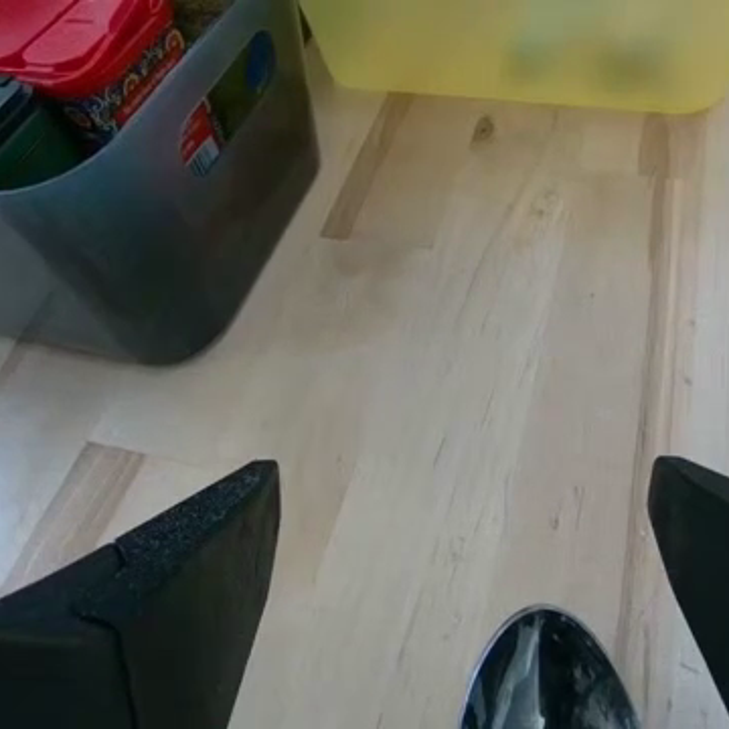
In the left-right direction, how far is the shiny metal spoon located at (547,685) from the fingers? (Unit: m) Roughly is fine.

right by 0.02

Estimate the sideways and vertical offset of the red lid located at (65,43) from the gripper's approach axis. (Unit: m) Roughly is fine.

left by 0.10, up by 0.08

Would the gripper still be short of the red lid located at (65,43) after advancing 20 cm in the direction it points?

Nope

